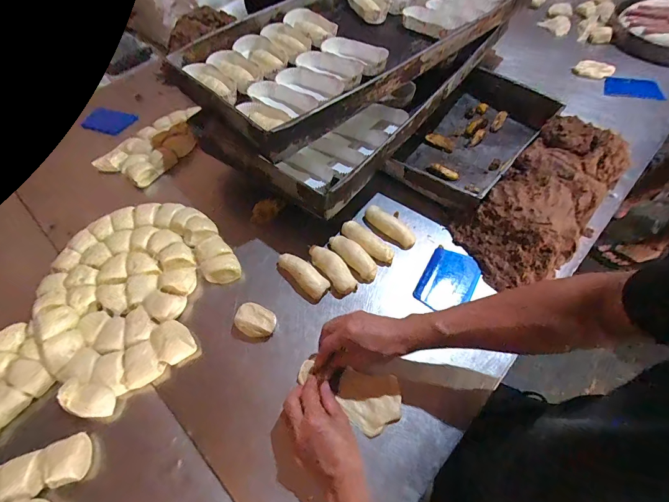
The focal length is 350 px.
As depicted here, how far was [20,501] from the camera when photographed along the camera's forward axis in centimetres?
42.6

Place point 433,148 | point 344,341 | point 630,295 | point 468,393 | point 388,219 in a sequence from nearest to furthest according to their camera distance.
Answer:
point 630,295 < point 344,341 < point 468,393 < point 388,219 < point 433,148

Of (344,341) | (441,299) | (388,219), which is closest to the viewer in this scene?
(344,341)

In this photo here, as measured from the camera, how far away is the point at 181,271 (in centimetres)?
59.4

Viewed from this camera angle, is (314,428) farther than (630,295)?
Yes

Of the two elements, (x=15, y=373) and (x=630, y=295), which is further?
(x=15, y=373)

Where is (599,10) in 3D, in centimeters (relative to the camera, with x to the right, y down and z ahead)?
(81.9, -74.4, 107.3)

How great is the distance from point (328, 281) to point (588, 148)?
531mm

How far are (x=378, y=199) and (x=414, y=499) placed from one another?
499 millimetres

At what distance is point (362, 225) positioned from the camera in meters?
0.642

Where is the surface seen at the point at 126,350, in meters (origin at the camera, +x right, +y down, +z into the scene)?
(-0.319, 0.152, 0.533)

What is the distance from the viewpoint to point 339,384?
0.505 metres

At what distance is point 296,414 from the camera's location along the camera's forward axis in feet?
1.391

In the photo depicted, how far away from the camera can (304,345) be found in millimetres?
541

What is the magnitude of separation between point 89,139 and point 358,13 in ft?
2.401

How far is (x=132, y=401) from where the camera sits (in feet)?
1.680

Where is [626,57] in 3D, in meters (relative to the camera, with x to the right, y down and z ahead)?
(0.754, -0.499, 0.895)

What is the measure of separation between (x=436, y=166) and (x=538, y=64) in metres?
0.519

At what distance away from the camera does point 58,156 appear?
2.654 feet

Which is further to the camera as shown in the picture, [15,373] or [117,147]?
[117,147]

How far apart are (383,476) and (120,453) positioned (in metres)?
0.360

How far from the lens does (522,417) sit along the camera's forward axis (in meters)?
0.471

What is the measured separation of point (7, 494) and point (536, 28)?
5.076 ft
